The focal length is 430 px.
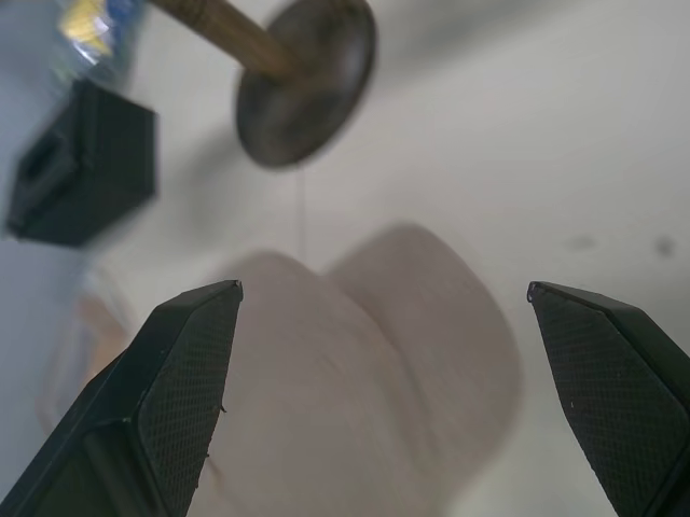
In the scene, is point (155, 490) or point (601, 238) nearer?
point (155, 490)

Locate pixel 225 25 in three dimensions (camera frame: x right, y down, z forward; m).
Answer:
(-0.088, -0.172, 0.307)

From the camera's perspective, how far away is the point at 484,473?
20.3 centimetres

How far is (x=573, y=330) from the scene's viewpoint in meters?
0.086

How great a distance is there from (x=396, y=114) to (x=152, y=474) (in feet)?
0.890

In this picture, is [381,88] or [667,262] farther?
[381,88]

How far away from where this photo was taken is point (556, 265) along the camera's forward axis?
210 mm

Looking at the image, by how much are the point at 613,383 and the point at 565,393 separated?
18 millimetres

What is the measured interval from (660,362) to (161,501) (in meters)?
0.079

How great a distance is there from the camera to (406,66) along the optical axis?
11.46 inches

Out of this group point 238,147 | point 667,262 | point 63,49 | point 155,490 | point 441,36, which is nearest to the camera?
point 155,490

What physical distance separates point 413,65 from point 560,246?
15.9 cm

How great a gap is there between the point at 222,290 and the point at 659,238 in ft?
0.623

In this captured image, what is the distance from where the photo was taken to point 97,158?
464mm

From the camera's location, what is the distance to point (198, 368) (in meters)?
0.076

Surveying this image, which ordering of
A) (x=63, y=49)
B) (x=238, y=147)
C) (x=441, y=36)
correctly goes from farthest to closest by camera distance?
(x=63, y=49), (x=238, y=147), (x=441, y=36)

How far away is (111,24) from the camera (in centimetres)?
58.8

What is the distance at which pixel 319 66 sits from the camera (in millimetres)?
321

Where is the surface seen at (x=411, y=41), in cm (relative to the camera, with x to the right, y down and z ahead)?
(4.5, -15.2, 29.2)

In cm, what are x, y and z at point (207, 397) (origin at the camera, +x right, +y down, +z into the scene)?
(-2.6, 2.6, 8.1)

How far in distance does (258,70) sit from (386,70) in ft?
0.360

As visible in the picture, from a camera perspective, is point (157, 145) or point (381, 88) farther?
point (157, 145)

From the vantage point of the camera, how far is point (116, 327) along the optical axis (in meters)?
0.475
